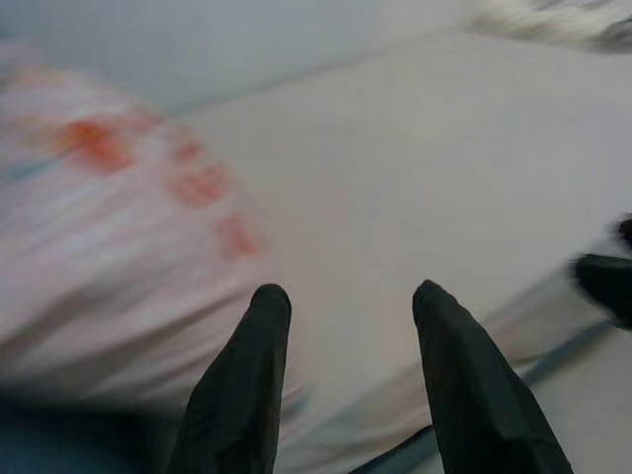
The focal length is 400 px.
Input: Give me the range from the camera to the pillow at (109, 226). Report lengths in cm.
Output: 31.1 centimeters.
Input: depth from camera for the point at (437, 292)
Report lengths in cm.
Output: The depth is 9.8 centimeters.
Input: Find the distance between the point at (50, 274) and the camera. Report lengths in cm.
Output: Looks like 26.1 centimeters.
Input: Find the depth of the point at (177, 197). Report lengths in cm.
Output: It's roughly 40.5 centimeters from the lens.
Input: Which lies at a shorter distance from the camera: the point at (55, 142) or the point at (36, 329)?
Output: The point at (36, 329) is nearer.
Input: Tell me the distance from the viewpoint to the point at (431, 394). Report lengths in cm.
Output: The point at (431, 394) sits about 8.8 centimeters away.
